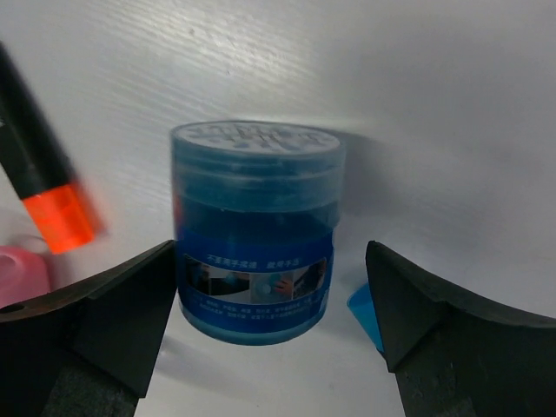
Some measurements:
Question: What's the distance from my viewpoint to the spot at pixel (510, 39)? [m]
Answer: 0.134

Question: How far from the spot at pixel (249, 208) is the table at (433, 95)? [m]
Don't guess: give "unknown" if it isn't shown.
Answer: 0.096

